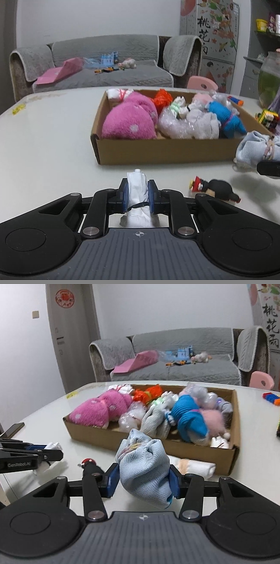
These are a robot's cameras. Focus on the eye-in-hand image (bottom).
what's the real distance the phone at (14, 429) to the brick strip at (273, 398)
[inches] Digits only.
33
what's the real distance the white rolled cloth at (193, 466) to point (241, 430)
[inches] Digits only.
6
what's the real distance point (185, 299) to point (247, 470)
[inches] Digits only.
75
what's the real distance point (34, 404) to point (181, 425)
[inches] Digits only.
65
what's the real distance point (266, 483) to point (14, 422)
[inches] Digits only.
69
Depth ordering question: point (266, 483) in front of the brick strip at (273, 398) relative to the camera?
yep
